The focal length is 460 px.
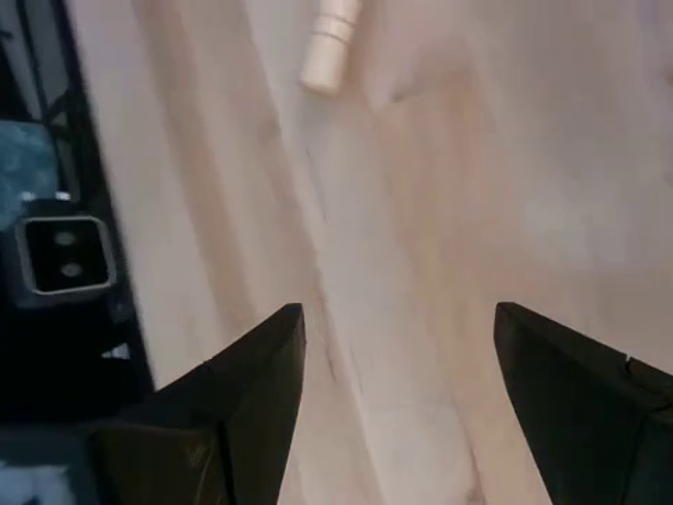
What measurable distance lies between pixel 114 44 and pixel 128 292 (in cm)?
14.7

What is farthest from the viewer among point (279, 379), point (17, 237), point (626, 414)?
point (17, 237)

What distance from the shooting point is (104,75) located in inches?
11.16

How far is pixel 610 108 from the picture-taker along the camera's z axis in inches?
5.19

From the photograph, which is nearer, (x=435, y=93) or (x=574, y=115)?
(x=574, y=115)

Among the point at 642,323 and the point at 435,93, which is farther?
the point at 435,93

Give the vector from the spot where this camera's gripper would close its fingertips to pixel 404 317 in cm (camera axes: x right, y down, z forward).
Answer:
(0.9, 0.7, 6.9)

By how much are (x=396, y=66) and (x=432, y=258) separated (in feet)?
0.244

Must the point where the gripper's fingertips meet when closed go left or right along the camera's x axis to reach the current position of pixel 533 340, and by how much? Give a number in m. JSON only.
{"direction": "right", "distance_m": 0.019}

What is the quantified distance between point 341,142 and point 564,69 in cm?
8.7

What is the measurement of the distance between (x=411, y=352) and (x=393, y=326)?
12 mm

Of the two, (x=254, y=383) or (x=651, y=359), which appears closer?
(x=254, y=383)

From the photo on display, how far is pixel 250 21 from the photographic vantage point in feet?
0.699

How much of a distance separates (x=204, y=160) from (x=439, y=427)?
0.554ft

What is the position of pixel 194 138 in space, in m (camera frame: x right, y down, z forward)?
(-0.073, -0.059, 0.240)

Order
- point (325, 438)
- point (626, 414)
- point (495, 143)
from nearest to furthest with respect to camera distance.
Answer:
1. point (626, 414)
2. point (495, 143)
3. point (325, 438)

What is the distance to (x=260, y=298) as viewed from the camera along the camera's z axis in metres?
0.221

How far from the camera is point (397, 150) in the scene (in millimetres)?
174

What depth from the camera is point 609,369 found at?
68 millimetres

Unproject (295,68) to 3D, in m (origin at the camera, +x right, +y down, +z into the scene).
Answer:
(-0.018, -0.080, 0.200)

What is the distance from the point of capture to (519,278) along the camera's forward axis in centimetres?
15.1

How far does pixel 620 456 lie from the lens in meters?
0.061

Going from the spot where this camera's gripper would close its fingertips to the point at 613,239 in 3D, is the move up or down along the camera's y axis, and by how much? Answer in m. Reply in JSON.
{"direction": "up", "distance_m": 0.022}

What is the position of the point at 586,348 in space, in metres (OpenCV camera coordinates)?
(0.044, 0.017, 0.076)

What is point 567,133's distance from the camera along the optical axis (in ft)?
0.457

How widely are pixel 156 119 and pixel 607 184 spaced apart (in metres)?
0.227

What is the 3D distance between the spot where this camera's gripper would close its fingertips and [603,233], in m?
0.074
